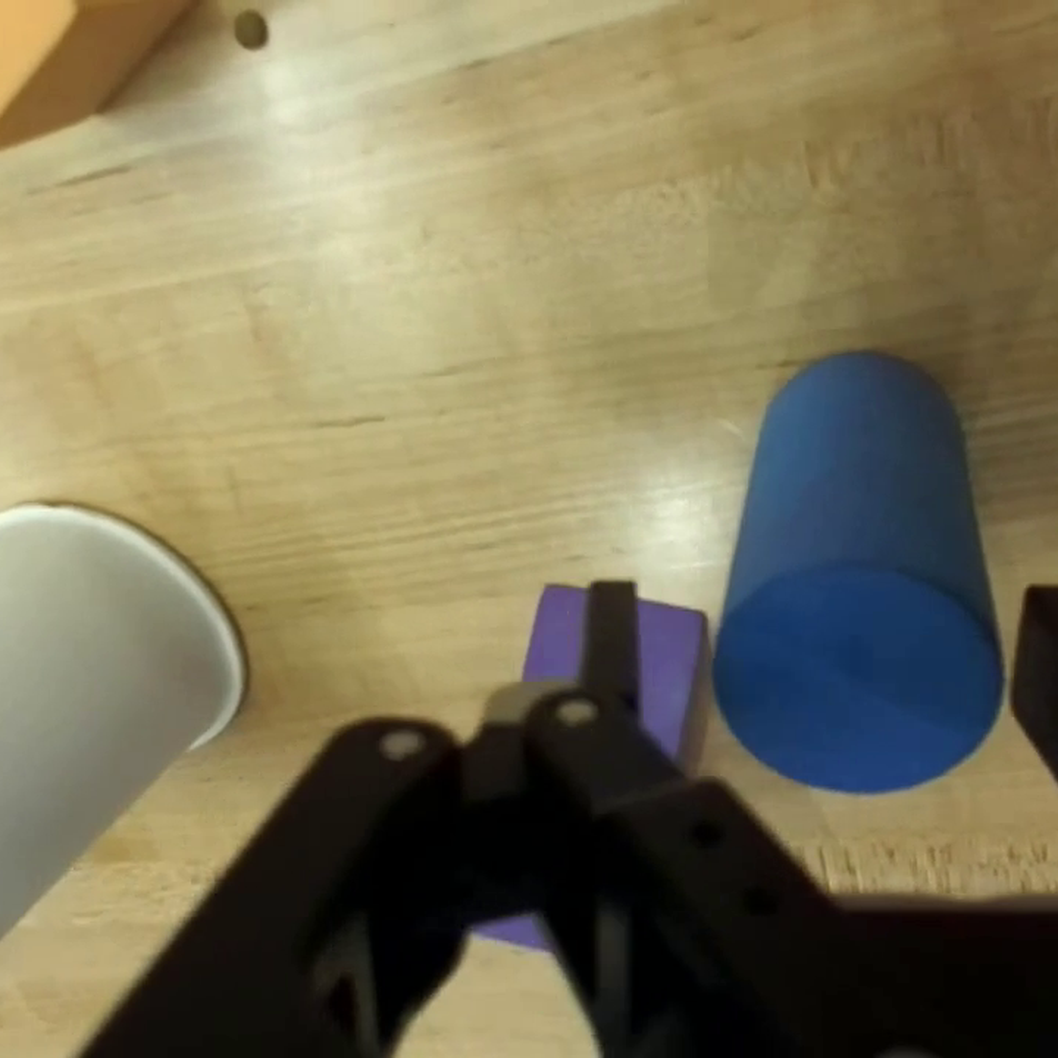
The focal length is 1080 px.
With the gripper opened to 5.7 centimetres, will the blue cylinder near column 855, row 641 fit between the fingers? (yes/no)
Yes.
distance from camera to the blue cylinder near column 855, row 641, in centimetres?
Roughly 13 centimetres.
